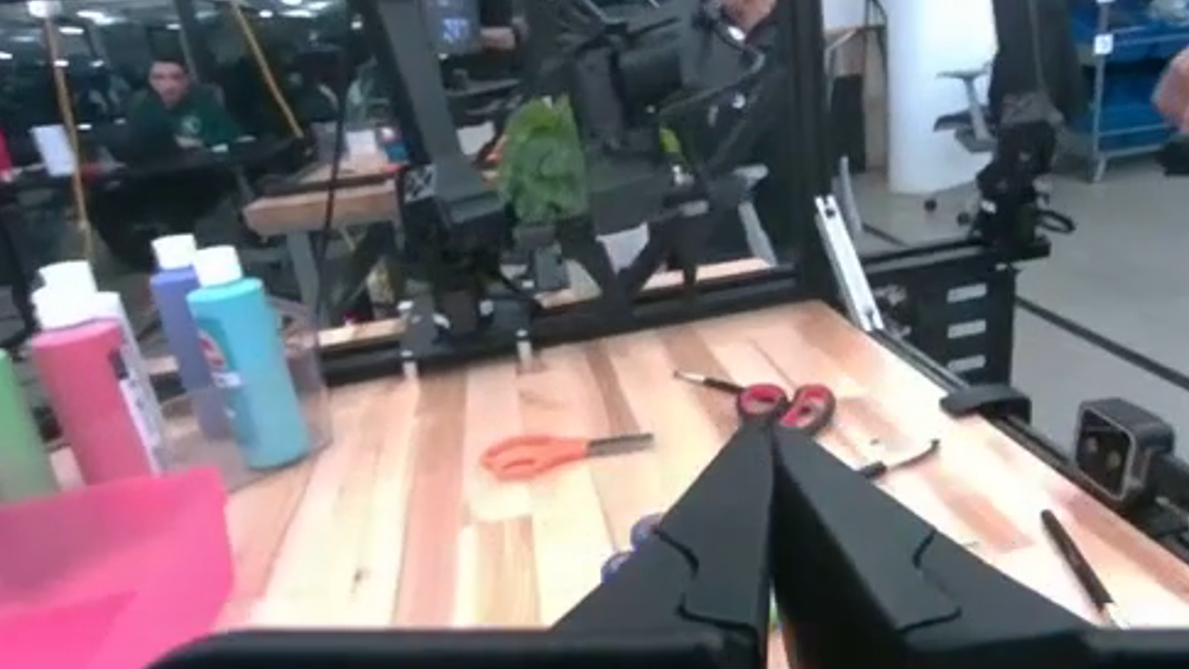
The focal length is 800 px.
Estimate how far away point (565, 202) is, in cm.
81.4
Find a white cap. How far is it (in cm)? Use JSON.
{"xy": [216, 260], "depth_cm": 57.9}
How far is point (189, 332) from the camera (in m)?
0.609
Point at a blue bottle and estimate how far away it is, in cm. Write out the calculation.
Location: (234, 314)
Opposite edges: (215, 248), (279, 466)
Apparent span = sqrt((279 - 215)^2 + (466 - 248)^2) = 227 px
True span ≈ 17.0 cm
Distance from the camera = focal length * true span / apparent span = 800 * 17.0 / 227 = 59.9 cm
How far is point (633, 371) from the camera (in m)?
0.717
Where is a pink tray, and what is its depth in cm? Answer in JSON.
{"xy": [74, 579], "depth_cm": 47.8}
